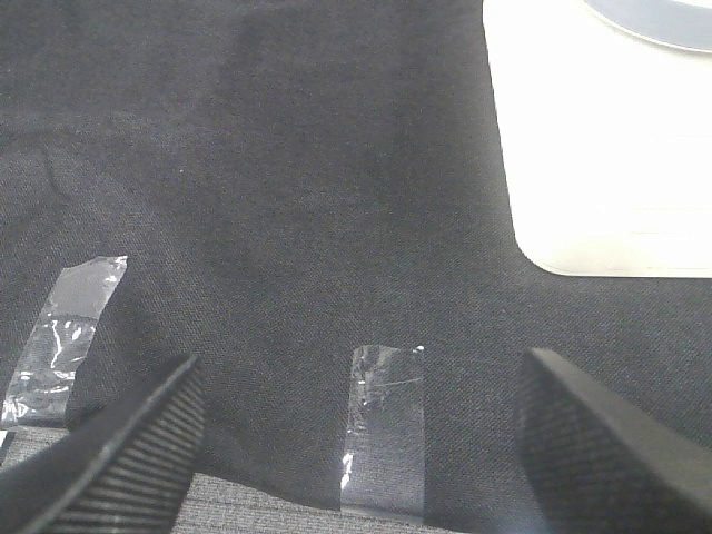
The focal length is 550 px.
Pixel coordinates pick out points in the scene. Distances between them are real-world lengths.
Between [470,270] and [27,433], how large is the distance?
289 millimetres

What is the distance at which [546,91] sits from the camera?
296mm

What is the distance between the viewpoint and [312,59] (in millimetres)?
499

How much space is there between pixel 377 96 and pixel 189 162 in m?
0.16

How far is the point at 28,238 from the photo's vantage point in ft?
1.32

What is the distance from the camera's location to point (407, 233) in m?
0.39

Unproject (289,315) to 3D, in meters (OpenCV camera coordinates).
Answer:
(-0.043, 0.044, 0.363)

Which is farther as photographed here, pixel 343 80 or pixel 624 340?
pixel 343 80

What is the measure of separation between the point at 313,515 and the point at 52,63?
1.465ft

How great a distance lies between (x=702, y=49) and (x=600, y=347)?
0.631 ft

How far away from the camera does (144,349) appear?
35.0 centimetres

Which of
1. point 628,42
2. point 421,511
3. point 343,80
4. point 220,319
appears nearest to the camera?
point 628,42

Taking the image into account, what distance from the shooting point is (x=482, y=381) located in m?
0.33

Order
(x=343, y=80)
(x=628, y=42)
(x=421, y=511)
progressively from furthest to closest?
1. (x=343, y=80)
2. (x=421, y=511)
3. (x=628, y=42)

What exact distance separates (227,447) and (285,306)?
3.65 inches

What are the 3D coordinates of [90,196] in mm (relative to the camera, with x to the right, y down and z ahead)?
(-199, -39, 421)

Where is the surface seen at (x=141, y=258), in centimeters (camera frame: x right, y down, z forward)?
(-14.9, 0.8, 38.9)

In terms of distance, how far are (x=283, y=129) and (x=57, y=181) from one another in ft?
0.58

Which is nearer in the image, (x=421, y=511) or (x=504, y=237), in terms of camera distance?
(x=421, y=511)

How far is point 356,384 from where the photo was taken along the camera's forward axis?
1.101 feet

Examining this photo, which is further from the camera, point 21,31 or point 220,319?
point 21,31

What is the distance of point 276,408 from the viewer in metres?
0.33

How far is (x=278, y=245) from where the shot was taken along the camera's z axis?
1.287ft
